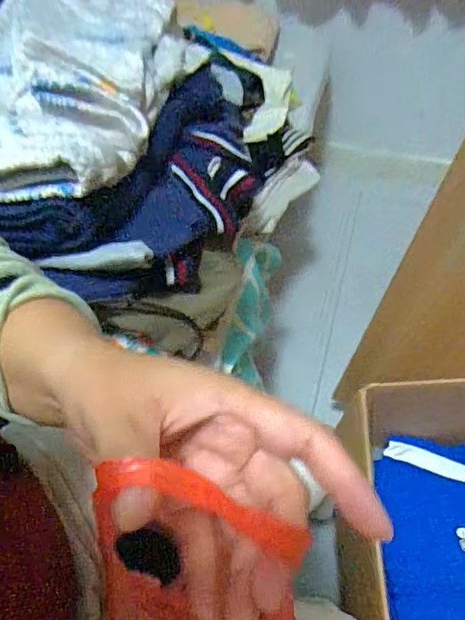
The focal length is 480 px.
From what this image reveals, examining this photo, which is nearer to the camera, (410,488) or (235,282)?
(235,282)

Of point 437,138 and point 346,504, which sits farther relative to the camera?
point 437,138

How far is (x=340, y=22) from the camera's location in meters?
1.233

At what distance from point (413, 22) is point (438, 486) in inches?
38.30

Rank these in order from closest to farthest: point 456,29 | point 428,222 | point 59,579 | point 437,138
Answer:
point 59,579, point 428,222, point 456,29, point 437,138

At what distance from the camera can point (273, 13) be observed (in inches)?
49.14

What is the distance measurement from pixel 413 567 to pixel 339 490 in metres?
0.623

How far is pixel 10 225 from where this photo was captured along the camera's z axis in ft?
1.384

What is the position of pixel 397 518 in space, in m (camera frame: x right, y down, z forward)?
(0.259, 0.332, 0.714)

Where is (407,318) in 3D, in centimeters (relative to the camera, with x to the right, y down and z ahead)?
(26.0, 2.3, 74.9)

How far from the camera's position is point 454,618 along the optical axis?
612 millimetres

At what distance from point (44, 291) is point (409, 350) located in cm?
64.1

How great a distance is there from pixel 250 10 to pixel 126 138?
922mm

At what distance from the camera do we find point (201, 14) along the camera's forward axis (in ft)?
3.959

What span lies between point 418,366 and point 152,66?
0.563 metres

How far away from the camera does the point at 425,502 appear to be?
0.734 metres

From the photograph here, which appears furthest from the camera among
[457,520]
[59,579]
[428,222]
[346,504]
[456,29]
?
[456,29]

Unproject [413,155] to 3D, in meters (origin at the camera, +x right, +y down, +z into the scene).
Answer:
(0.466, -0.374, 1.410)

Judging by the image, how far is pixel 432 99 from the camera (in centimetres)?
130.1

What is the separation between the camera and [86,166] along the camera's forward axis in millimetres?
398

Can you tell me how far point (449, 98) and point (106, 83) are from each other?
1064 mm

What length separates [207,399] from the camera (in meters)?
0.191

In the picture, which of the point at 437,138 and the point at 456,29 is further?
the point at 437,138
